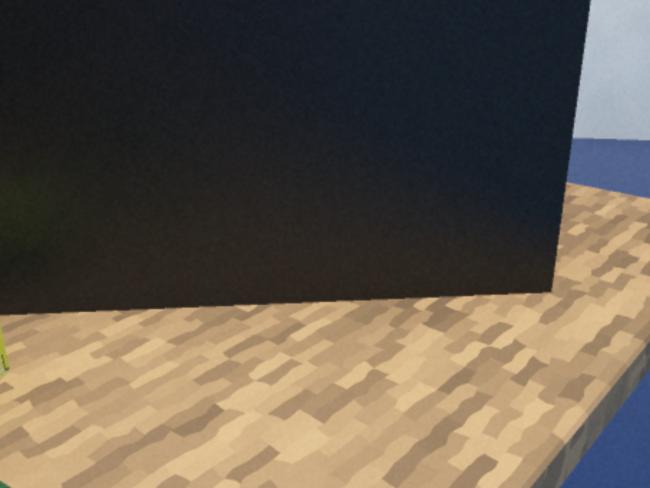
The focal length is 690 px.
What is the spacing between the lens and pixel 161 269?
1.404 ft

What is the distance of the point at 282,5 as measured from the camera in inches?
14.70

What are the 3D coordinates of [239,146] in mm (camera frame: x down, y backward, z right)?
(-57, -402, -50)

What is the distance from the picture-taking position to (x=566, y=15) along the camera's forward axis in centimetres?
39.0

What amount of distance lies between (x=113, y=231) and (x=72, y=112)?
75 millimetres

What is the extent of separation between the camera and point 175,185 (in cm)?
40.7

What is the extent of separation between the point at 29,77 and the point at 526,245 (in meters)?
0.315

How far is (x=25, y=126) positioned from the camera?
0.385m

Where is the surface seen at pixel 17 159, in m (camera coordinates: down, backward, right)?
(-0.049, -0.392, -0.179)

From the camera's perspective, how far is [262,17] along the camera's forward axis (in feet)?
1.230

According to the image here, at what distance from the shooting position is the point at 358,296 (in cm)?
44.8

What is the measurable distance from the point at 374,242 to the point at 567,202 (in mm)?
263

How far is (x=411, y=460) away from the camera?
31.1 cm

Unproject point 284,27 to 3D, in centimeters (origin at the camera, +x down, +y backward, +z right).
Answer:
(-11.9, -37.8, -2.3)

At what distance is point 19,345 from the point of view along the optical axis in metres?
0.397
